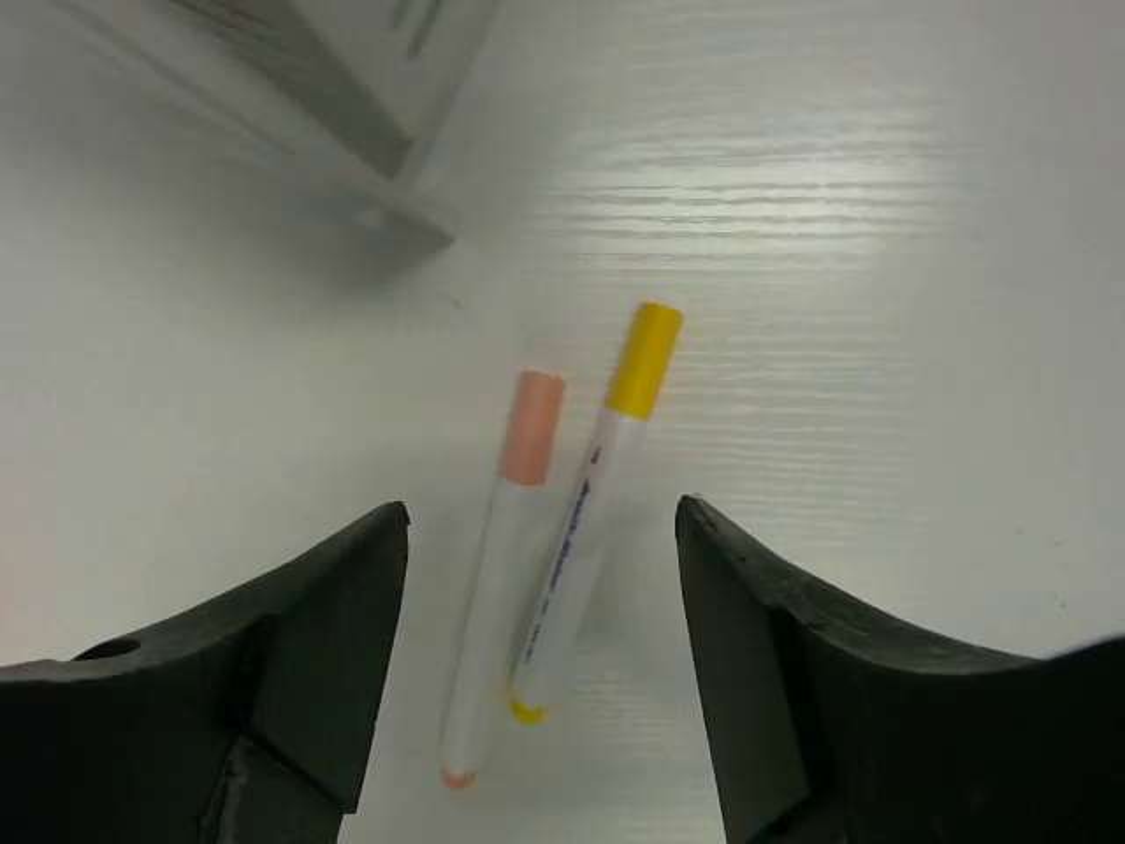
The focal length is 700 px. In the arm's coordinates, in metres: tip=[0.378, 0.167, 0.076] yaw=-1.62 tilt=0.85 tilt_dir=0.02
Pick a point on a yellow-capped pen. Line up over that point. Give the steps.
Yellow-capped pen: at (645, 356)
Spot straight below the gripper: (561, 491)
Gap right in the image ≈ 0.023 m
Gap up in the image ≈ 0.037 m
Image right, in the arm's axes = (cos(yaw), sin(yaw)) = (cos(-1.62), sin(-1.62)) = (-0.049, -0.999)
Image up, in the arm's axes = (-sin(yaw), cos(yaw)) = (0.999, -0.049)
Move = gap right × image right + gap up × image up = 0.023 × (-0.049, -0.999) + 0.037 × (0.999, -0.049) = (0.036, -0.025) m
Goal = tip + move = (0.378, 0.167) + (0.036, -0.025) = (0.414, 0.142) m
Distance to move = √(0.036² + (-0.025)²) = 0.044 m
Lined up before the move (within 0.02 m)? 0.044 ≥ 0.02, so no
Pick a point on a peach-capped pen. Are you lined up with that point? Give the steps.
Peach-capped pen: at (479, 702)
Spot straight below the gripper: (561, 491)
Gap right in the image ≈ -0.024 m
Gap up in the image ≈ -0.060 m
Image right, in the arm's axes = (cos(yaw), sin(yaw)) = (cos(-1.62), sin(-1.62)) = (-0.049, -0.999)
Image up, in the arm's axes = (-sin(yaw), cos(yaw)) = (0.999, -0.049)
Move = gap right × image right + gap up × image up = -0.024 × (-0.049, -0.999) + (-0.060) × (0.999, -0.049) = (-0.059, 0.027) m
Goal = tip + move = (0.378, 0.167) + (-0.059, 0.027) = (0.319, 0.194) m
Distance to move = √((-0.059)² + 0.027²) = 0.065 m
Lined up (within 0.02 m)? 0.065 ≥ 0.02, so no
